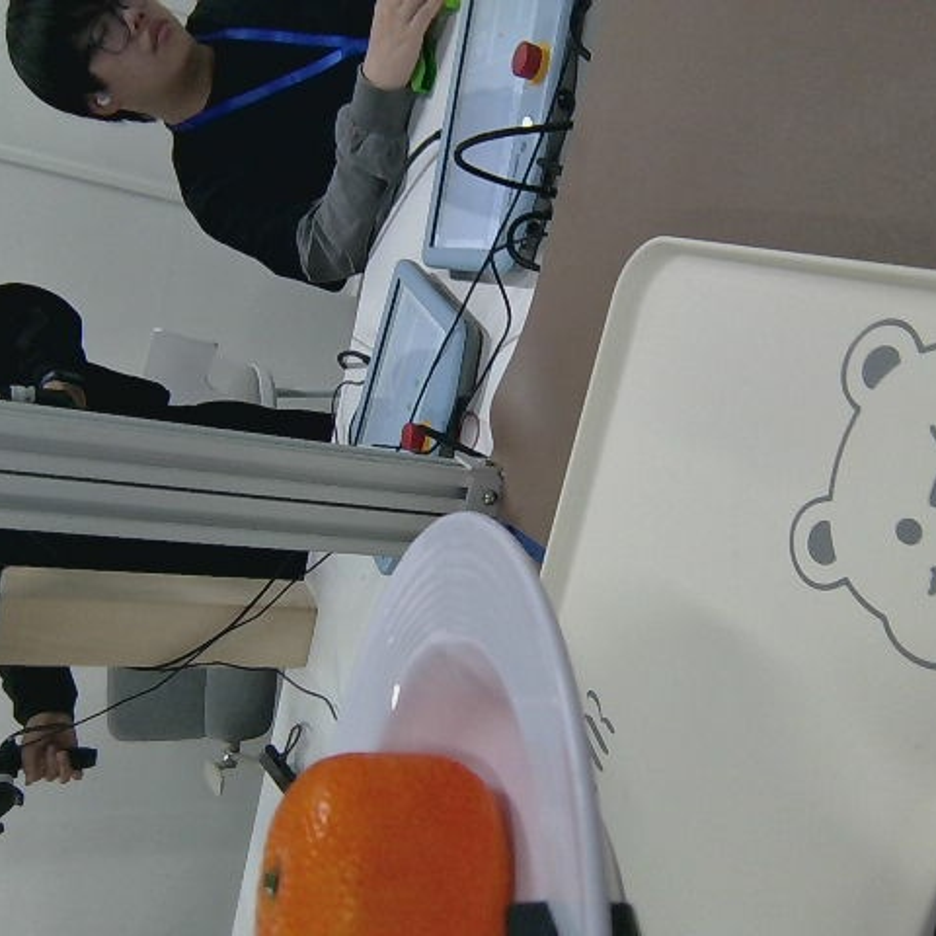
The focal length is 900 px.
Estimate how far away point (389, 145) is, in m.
1.115
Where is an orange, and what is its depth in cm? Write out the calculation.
Position in the image: (387, 843)
Endpoints: (266, 844), (507, 844)
Span in the image = 507 - 266 = 241 px
Actual span: about 4.9 cm
Distance from the camera = focal length * actual span / span in the image = 900 * 4.9 / 241 = 18.3 cm
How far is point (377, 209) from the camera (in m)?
1.178
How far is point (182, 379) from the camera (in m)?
2.011
